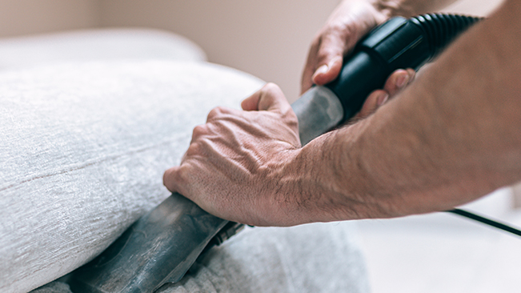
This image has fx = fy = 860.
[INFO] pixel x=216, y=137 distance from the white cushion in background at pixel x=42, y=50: 30.5 inches
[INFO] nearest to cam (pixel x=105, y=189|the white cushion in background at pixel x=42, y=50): pixel x=105, y=189
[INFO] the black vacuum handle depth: 30.2 inches
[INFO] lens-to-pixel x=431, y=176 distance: 22.7 inches
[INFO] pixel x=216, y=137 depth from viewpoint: 27.9 inches
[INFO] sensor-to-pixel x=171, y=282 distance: 26.7 inches
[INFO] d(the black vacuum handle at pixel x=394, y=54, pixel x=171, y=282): 11.8 inches
